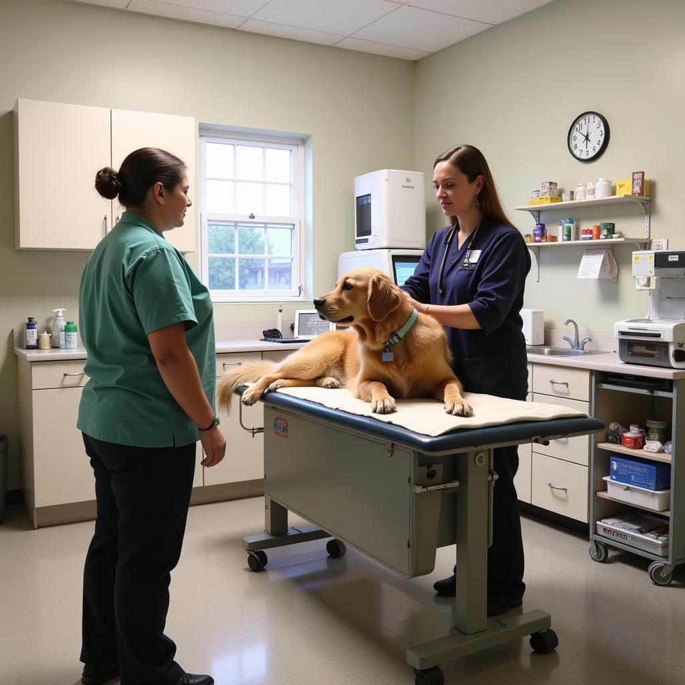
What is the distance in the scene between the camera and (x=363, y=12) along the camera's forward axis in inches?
161

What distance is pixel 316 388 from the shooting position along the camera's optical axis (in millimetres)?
2533

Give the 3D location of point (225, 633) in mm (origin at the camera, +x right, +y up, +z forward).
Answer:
(-406, -1010, 2406)

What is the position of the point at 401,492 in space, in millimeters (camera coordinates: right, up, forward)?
(176, -446, 2059)

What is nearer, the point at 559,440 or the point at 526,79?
the point at 559,440

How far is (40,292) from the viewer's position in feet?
12.8

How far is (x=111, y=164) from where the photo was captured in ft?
12.2

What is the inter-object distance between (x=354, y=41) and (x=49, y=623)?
3865 mm

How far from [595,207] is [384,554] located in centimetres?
246

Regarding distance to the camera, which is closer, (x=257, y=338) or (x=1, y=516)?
(x=1, y=516)

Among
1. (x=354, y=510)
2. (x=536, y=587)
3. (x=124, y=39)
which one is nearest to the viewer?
(x=354, y=510)

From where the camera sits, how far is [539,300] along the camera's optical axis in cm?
415

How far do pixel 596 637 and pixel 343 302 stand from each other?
1.47 meters

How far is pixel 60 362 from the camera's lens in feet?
11.3

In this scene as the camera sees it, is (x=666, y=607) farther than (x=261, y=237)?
No

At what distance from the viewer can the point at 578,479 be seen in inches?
129

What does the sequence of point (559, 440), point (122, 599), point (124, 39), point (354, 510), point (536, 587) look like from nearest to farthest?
point (122, 599)
point (354, 510)
point (536, 587)
point (559, 440)
point (124, 39)

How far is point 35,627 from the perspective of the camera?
2.46 meters

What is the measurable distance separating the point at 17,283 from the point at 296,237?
1835 mm

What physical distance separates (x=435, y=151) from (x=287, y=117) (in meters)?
1.09

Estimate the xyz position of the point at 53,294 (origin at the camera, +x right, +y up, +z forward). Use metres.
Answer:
(-1.64, 0.28, 3.94)

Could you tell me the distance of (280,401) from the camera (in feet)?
8.13

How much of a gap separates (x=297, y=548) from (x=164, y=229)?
74.6 inches
